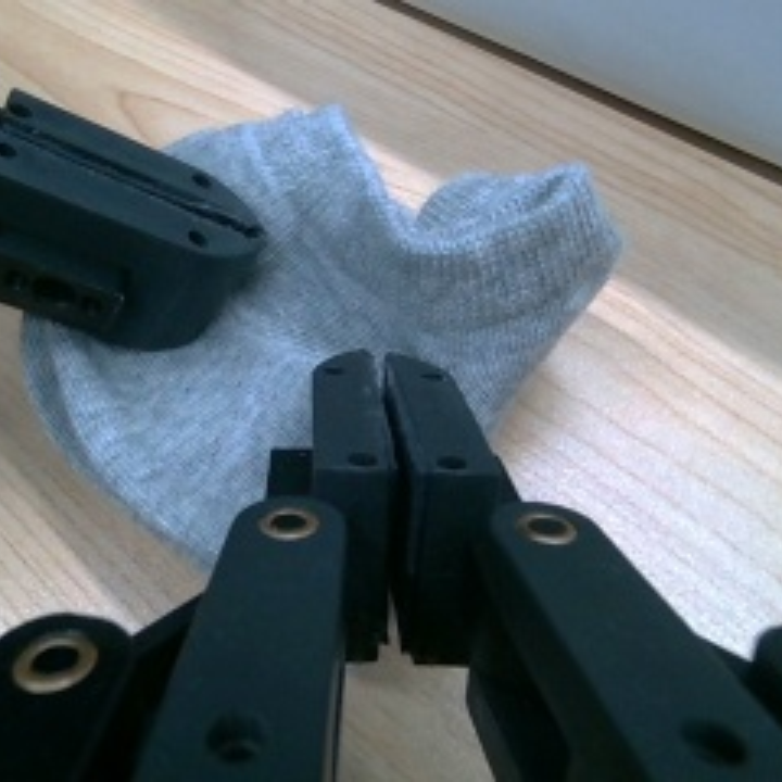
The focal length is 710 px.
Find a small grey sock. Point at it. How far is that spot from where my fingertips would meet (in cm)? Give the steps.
Where the fingertips would meet: at (373, 445), depth ≈ 11.2 cm
Small grey sock: at (454, 285), depth ≈ 9.0 cm
Forward = object depth - fingertip depth = 9.0 - 11.2 = -2.2 cm
Right of the fingertips ≈ 0.9 cm
Down from the fingertips ≈ -2.2 cm
Straight-line distance = √(forward² + right² + down²) = √((-2.2)² + 0.9² + (-2.2)²) = 3.2 cm
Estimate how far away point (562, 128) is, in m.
0.159
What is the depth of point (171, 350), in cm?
10.4
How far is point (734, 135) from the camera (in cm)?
14.5
